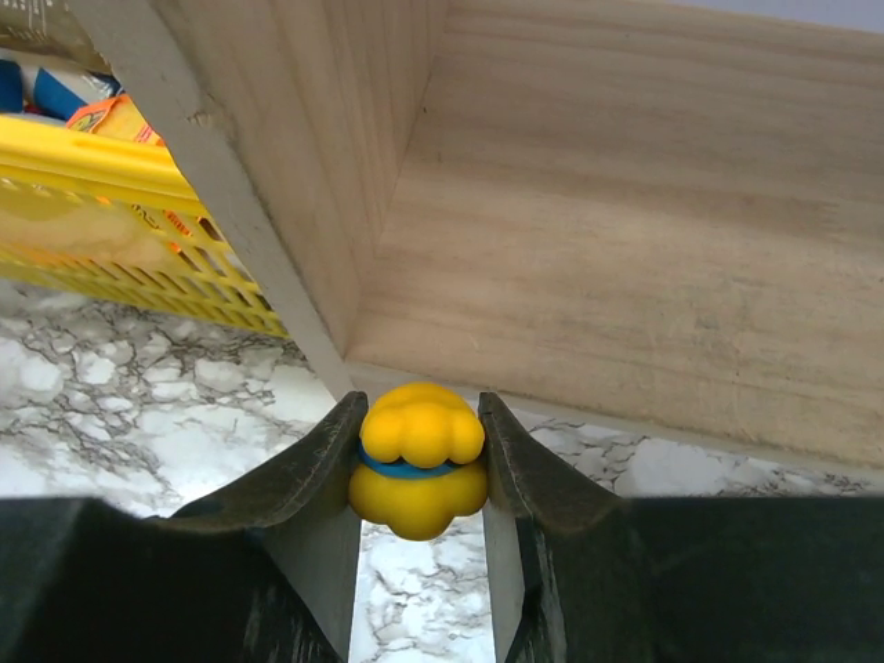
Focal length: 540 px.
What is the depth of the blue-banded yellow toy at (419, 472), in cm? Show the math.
Actual size ~ 3.2 cm
Endpoints: (412, 537), (429, 385)
Size in the image = sqrt((429 - 412)**2 + (537 - 385)**2) = 153 px
Distance from the camera = focal length * actual size / size in the image = 540 * 3.2 / 153 = 11.3 cm
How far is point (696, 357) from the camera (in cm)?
18.0
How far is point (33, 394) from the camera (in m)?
0.397
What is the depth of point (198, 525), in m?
0.063
